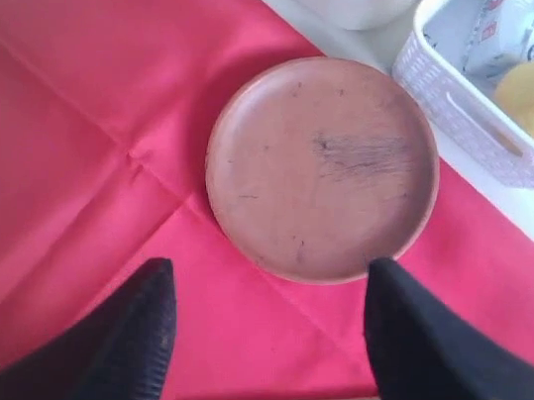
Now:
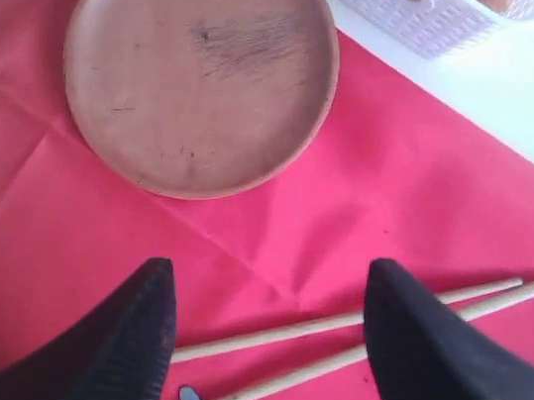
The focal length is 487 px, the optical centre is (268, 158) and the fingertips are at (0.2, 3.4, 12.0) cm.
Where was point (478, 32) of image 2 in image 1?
out of view
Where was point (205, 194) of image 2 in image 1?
[311, 280]
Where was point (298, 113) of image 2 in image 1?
[397, 222]
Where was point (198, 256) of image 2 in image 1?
[295, 329]
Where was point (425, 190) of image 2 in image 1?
[496, 300]
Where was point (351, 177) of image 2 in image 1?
[436, 279]
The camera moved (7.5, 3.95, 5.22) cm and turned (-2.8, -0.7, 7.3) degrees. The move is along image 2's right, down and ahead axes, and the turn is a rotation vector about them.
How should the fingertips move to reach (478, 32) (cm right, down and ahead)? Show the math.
Match in image 1: out of view, so can't triangulate
Depth ≈ 21.5 cm
Right of the camera ≈ 9.1 cm
Down from the camera ≈ -5.5 cm
Offset = (right, down, depth) - fingertips = (9.1, -5.5, 21.5) - (0.2, 3.4, 12.0) = (8.9, -8.9, 9.5) cm
Would the fingertips close on that exact spot? no
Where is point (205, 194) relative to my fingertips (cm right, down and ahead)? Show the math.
Match in image 1: (311, 280)
Lens distortion: small
Corrected for the turn = (311, 280) rotated by (2.8, 0.7, -7.3) degrees = (330, 248)
Parallax in x = 330 - 205 = 125 px
Pixels from centre = 330 - 268 = 62 px
Depth = (focal length · move right - pixels from centre · move ahead) / parallax = (487 · 7.5 - 62 · 5.22) / 125 = (3652.5 - 323.64) / 125 = 3328.86 / 125 = 26.6 cm
Right of the camera = (x - centre x) · depth / focal length = (205 - 268) · 26.6 / 487 = -3.4 cm
Down from the camera = (y - centre y) · depth / focal length = (194 - 158) · 26.6 / 487 = 2.0 cm
Offset = (right, down, depth) - fingertips = (-3.4, 2.0, 26.6) - (0.2, 3.4, 12.0) = (-3.6, -1.4, 14.6) cm
Would the fingertips close on that exact spot? no
